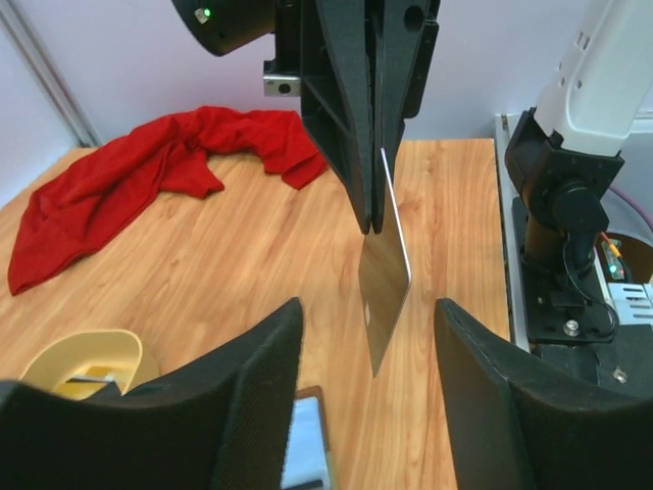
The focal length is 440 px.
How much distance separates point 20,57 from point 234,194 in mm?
446

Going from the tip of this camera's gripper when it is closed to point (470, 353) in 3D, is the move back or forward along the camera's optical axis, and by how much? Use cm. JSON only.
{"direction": "back", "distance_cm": 5.7}

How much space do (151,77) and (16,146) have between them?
23.7cm

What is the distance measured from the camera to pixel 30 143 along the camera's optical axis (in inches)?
30.10

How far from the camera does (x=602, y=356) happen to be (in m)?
0.336

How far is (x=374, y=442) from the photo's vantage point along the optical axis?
0.331 m

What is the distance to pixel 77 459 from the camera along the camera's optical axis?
0.138 feet

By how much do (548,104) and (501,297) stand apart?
0.179 meters

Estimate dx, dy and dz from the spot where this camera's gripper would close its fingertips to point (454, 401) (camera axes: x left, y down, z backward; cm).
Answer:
(-1.7, 1.9, 4.3)

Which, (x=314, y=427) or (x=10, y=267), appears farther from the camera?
(x=10, y=267)

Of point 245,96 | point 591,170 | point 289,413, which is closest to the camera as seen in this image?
point 289,413

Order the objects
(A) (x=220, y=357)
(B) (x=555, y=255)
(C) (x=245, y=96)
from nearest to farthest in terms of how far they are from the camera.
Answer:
(A) (x=220, y=357) < (B) (x=555, y=255) < (C) (x=245, y=96)

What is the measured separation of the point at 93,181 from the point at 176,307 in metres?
0.277

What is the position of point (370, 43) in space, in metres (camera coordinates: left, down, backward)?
(-0.017, -0.077, -0.168)

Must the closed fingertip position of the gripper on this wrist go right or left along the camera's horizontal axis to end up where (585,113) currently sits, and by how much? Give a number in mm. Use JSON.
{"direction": "right", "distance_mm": 166}

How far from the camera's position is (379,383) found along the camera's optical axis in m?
0.366

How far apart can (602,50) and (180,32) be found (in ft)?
1.973

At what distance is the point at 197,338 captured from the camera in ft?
1.442

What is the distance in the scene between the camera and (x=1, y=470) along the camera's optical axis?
1.36 inches

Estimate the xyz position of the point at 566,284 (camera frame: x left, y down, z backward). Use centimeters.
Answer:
(-22.3, 3.6, -38.7)

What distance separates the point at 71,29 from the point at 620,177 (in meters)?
0.818

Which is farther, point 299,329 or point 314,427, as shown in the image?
point 314,427

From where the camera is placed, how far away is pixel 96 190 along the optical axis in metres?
0.637

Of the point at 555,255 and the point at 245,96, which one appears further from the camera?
the point at 245,96

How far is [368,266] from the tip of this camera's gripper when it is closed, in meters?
0.047

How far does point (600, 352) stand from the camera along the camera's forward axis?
339 mm

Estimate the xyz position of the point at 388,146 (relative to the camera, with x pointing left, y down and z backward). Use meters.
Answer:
(-0.024, -0.038, -0.168)
